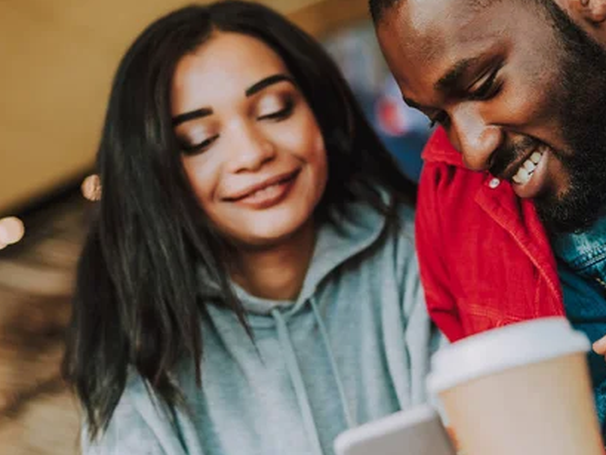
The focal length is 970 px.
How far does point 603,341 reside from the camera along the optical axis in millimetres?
966

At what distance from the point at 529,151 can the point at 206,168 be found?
566 millimetres

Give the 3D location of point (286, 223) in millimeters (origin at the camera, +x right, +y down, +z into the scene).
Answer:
(-25, -7, 1504)

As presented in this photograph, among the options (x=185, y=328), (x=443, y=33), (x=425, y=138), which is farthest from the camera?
(x=425, y=138)

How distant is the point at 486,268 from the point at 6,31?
182 cm

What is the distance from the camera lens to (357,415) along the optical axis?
1.54 m

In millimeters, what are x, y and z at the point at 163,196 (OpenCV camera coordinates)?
(-223, -50, 1562)

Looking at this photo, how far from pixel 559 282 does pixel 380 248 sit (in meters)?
0.48

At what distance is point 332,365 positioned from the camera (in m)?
1.57

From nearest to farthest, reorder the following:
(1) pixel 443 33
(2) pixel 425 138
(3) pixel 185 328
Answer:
(1) pixel 443 33, (3) pixel 185 328, (2) pixel 425 138

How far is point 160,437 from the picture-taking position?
56.8 inches

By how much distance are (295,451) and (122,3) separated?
1687 mm

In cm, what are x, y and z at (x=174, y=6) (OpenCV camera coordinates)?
(-38, -65, 288)

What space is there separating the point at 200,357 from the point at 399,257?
14.8 inches

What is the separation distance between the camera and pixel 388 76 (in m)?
2.64

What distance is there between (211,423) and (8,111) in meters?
1.54

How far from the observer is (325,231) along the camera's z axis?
165 centimetres

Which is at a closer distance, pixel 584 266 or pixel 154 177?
pixel 584 266

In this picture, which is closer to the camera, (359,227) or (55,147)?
(359,227)

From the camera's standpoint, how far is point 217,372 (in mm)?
1552

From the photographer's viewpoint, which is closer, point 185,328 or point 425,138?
point 185,328

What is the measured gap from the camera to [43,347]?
94.7 inches

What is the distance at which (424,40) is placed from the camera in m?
1.14
